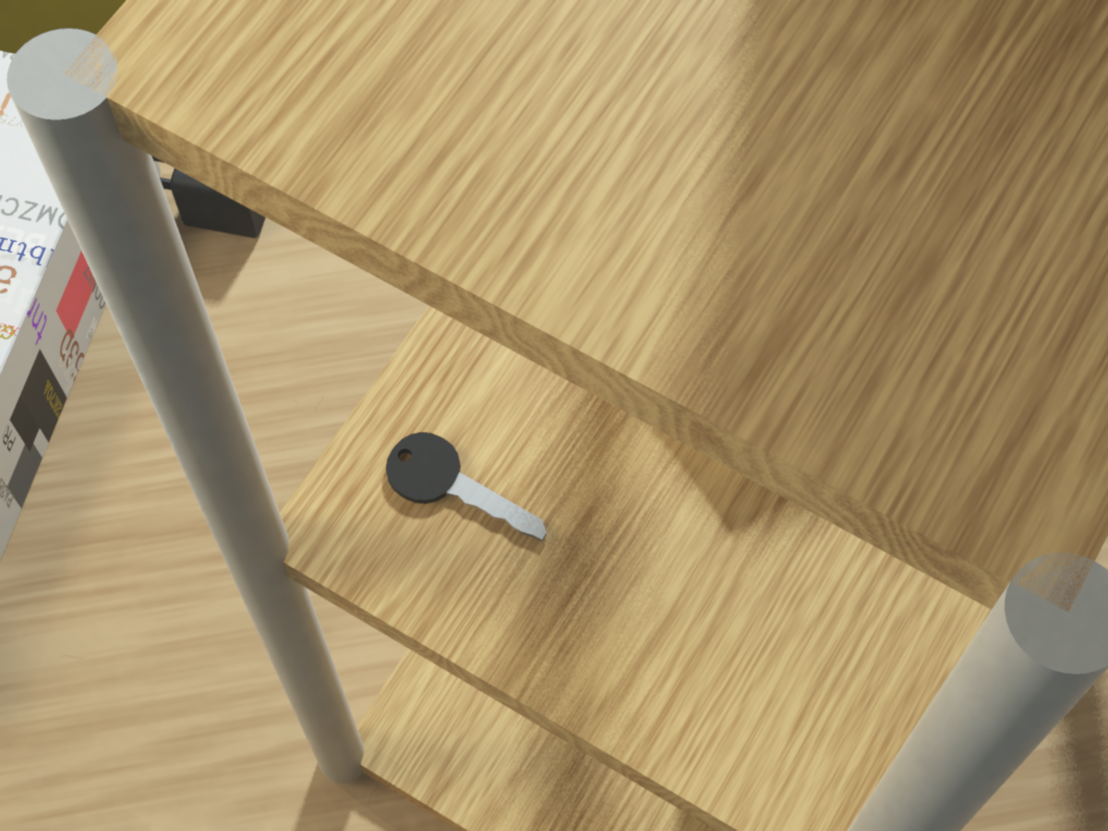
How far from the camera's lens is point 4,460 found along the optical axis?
71.4 centimetres

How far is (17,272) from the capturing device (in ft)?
2.328

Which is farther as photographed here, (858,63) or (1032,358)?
(858,63)

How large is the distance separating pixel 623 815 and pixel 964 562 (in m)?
0.432

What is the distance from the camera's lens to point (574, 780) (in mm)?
683

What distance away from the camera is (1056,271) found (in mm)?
284

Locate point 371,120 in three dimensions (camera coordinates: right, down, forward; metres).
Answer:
(-0.030, -0.048, 0.296)

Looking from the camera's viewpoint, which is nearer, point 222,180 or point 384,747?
point 222,180

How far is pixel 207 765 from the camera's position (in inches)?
27.47

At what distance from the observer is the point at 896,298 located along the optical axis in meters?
0.282

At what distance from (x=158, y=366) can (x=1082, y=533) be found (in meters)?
0.196

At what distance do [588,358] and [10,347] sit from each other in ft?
1.539

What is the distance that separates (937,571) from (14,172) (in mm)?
546

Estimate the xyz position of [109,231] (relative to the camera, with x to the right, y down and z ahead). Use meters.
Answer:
(-0.080, -0.033, 0.328)

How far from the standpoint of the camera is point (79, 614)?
724 mm

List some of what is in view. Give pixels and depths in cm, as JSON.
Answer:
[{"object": "key", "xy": [445, 479], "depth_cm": 49.9}]

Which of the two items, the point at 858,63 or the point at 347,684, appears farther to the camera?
the point at 347,684

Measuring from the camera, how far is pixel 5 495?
0.723 m
